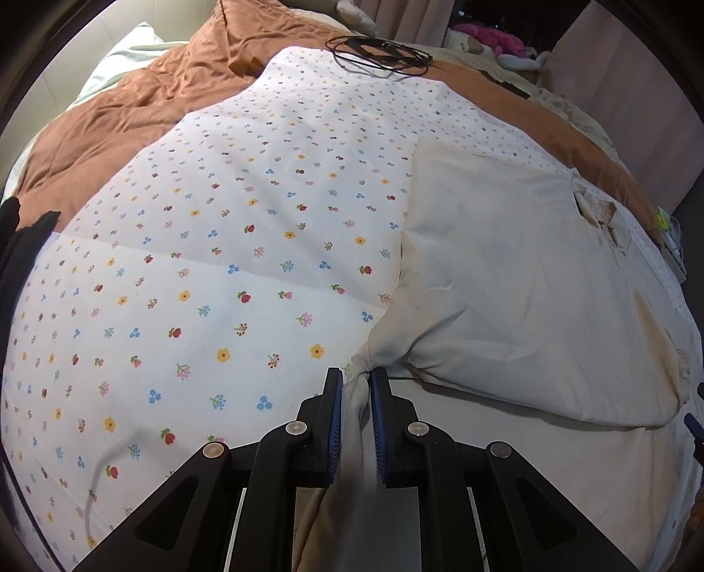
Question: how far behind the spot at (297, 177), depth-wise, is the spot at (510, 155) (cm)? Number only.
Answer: 13.0

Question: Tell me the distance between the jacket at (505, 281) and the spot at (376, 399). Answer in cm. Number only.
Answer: 14.0

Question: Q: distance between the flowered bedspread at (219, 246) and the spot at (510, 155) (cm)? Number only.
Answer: 44.6

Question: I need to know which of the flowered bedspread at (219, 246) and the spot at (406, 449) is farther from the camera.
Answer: flowered bedspread at (219, 246)

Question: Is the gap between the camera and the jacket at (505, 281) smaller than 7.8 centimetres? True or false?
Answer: false

